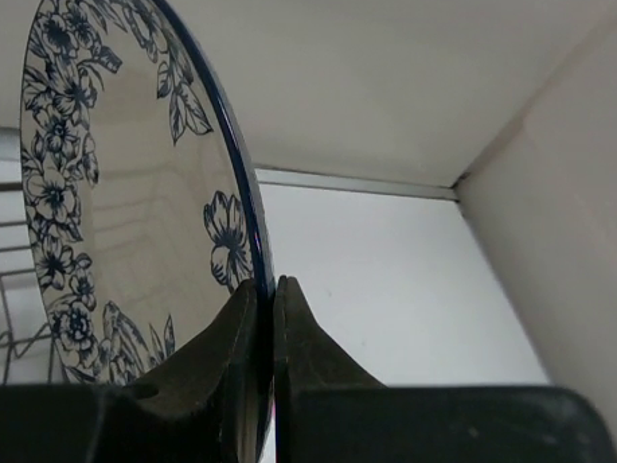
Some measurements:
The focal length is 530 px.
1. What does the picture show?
A dark gripper holds a pale plate with a dark blue floral pattern and rim upright, near a wire rack and plain white surfaces.
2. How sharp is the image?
The image is somewhat soft, with the background and the dark gripper fingers looking blurry.
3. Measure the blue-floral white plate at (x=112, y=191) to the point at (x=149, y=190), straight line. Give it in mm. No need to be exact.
31
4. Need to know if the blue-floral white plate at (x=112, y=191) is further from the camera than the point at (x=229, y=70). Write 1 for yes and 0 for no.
0
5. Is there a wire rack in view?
Yes, at the left edge.
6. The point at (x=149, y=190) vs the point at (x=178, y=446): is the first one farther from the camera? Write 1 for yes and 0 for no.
1
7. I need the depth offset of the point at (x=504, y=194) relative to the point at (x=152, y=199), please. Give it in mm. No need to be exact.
625
